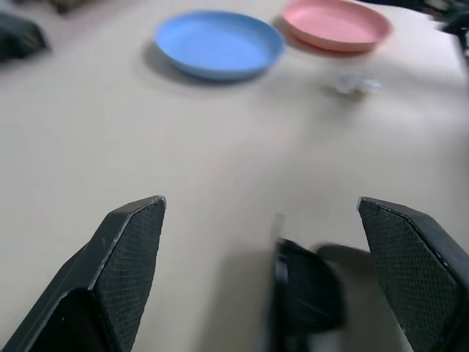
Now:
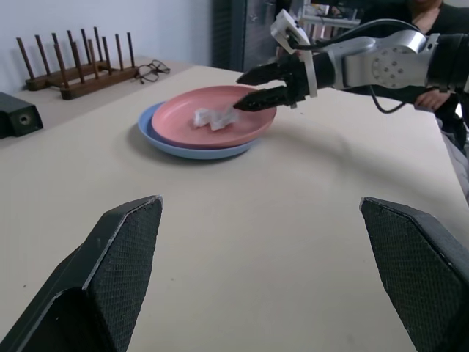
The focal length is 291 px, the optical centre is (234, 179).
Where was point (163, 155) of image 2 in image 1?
[182, 75]
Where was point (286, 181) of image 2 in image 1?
[307, 97]
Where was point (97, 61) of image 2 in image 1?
out of view
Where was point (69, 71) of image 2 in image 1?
out of view
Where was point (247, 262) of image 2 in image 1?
[280, 172]
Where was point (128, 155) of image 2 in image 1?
[147, 75]
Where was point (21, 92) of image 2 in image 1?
out of view
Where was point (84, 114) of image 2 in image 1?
[87, 32]
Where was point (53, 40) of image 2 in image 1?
out of view
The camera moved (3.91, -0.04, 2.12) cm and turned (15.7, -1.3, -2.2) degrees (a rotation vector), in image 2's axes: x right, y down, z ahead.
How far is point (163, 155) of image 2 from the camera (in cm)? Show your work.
Match in image 1: (182, 75)
Lens distortion: small
Without the rotation = (182, 75) rotated by (-15.7, 1.3, 2.2) degrees = (194, 157)
Parallax in x = 194 − 163 = 31 px
Pixels from centre = 194 − 234 = -40 px
Depth = (focal length × move right − pixels from centre × move ahead) ÷ parallax = (291 × 3.91 − (-40) × 2.12) ÷ 31 = (1137.81 − (-84.8)) ÷ 31 = 1222.61 ÷ 31 = 39.4 cm
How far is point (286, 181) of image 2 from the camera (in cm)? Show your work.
Match in image 1: (307, 97)
Lens distortion: small
Without the rotation = (307, 97) rotated by (-15.7, 1.3, 2.2) degrees = (313, 181)
Parallax in x = 313 − 286 = 27 px
Pixels from centre = 313 − 234 = 79 px
Depth = (focal length × move right − pixels from centre × move ahead) ÷ parallax = (291 × 3.91 − 79 × 2.12) ÷ 27 = (1137.81 − 167.48) ÷ 27 = 970.33 ÷ 27 = 35.9 cm
